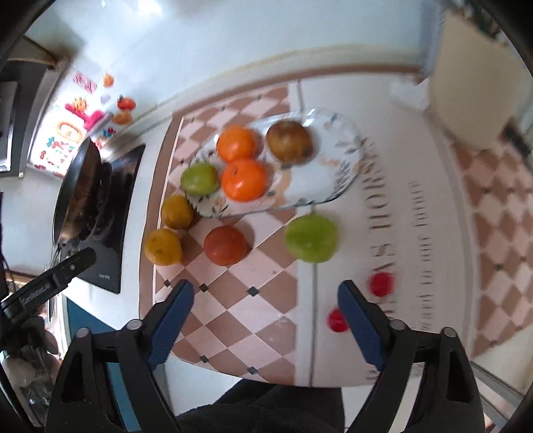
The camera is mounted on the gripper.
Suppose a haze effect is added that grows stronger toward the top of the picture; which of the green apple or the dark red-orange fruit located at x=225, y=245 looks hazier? The green apple.
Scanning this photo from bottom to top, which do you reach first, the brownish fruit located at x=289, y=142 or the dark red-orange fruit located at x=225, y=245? The dark red-orange fruit.
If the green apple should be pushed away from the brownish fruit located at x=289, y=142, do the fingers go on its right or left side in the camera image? Right.
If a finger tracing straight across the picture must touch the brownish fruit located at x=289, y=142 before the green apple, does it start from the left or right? Right.
